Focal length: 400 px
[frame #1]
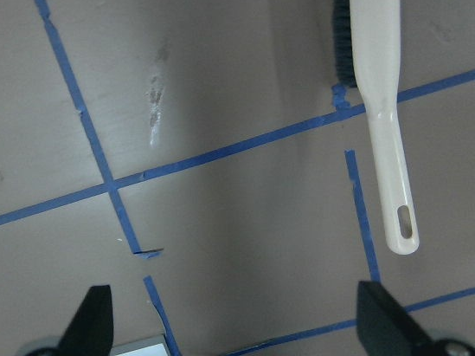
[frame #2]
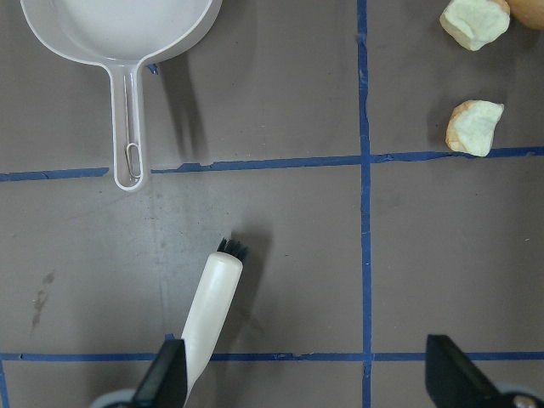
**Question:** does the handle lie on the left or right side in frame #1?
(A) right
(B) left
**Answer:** A

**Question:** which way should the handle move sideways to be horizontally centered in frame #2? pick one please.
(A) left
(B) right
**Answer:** B

